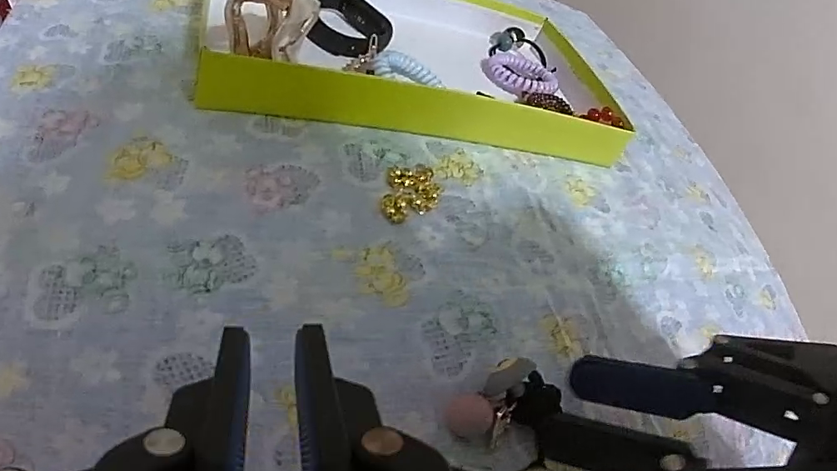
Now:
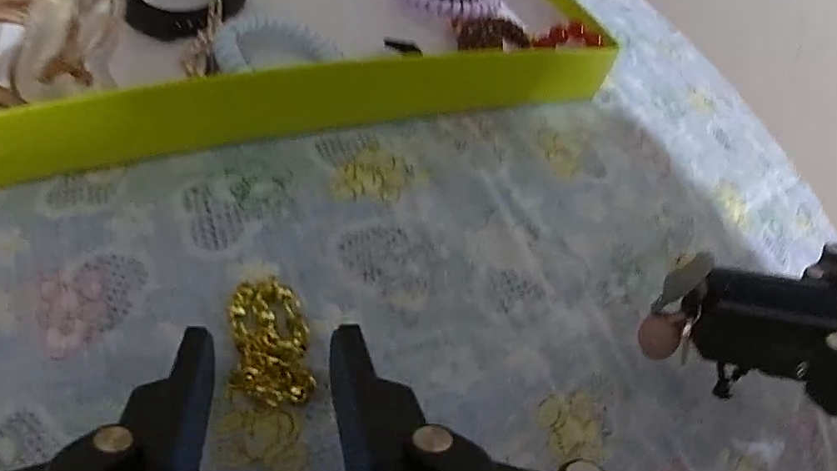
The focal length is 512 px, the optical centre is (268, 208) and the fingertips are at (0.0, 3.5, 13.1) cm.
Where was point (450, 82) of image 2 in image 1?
[515, 124]
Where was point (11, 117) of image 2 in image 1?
[255, 65]
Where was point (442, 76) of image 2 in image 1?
[512, 119]
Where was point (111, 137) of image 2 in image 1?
[306, 98]
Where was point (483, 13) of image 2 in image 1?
[544, 91]
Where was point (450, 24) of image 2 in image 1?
[521, 93]
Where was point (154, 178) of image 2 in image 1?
[326, 133]
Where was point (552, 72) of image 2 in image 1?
[584, 137]
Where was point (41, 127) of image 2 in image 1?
[271, 76]
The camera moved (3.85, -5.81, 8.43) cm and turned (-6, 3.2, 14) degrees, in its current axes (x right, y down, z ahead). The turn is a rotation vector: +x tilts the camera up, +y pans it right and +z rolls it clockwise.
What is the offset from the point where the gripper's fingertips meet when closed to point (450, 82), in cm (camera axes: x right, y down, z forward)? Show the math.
Match in image 1: (515, 124)
Lens distortion: too large to triangulate
Depth by eye ≈ 17.7 cm
Right of the camera ≈ 6.7 cm
Down from the camera ≈ -4.6 cm
Offset = (right, down, depth) - fingertips = (6.7, -4.6, 17.7) - (0.0, 3.5, 13.1) = (6.7, -8.1, 4.6) cm
Between the fingers? no
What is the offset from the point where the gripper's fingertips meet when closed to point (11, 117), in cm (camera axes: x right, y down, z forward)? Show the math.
Match in image 1: (255, 65)
Lens distortion: too large to triangulate
Depth by eye ≈ 13.6 cm
Right of the camera ≈ -7.6 cm
Down from the camera ≈ -2.7 cm
Offset = (right, down, depth) - fingertips = (-7.6, -2.7, 13.6) - (0.0, 3.5, 13.1) = (-7.6, -6.2, 0.5) cm
Between the fingers? no
